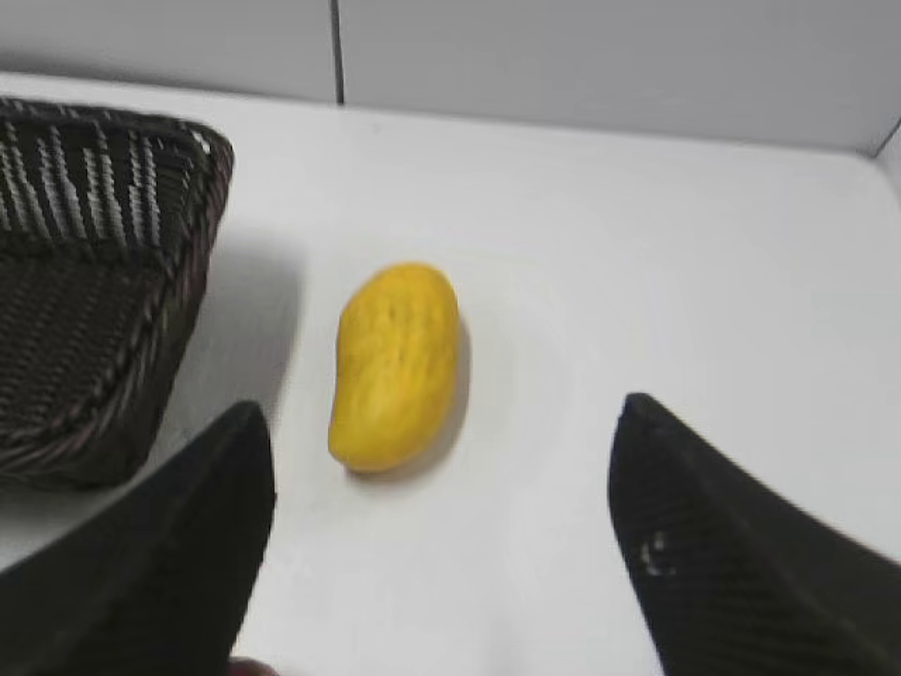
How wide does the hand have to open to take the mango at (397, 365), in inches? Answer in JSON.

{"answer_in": 2.3}

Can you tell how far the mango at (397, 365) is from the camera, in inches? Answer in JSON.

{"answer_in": 12.4}

